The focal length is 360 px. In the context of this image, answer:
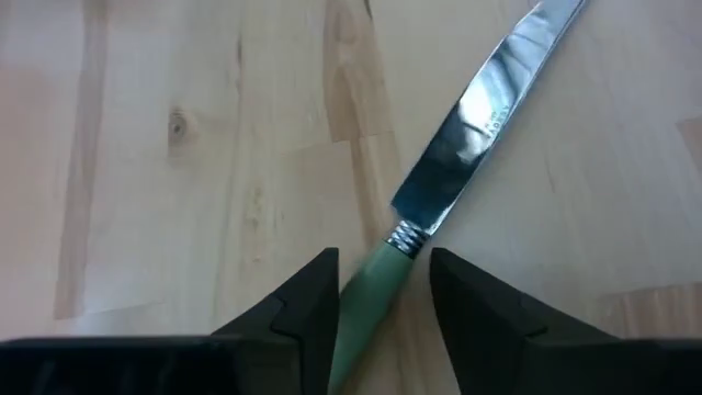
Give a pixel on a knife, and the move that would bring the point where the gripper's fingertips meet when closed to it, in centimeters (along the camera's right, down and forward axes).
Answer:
[440, 219], offset (1.7, -1.3, 0.1)

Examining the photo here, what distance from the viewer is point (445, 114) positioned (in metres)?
0.124

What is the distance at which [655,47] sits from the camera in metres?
0.119

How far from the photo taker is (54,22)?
16.9 cm

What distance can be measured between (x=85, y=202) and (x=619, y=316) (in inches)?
7.35

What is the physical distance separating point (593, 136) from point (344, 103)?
0.084 metres

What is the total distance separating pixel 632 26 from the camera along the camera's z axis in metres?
0.122

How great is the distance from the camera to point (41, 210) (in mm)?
140

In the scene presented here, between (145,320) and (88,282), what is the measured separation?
2.9cm

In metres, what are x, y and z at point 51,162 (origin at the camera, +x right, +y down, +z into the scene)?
(-0.126, -0.016, 0.146)

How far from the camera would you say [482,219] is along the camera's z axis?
11.2 centimetres

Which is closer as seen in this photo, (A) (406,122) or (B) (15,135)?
(A) (406,122)

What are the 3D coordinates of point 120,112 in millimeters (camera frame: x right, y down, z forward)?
(-98, -37, 147)

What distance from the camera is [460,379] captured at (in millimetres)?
85

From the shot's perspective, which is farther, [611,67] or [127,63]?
[127,63]

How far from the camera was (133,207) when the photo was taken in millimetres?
133

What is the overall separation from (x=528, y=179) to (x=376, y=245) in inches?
2.09

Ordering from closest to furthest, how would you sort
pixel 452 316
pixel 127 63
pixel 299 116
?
pixel 452 316
pixel 299 116
pixel 127 63
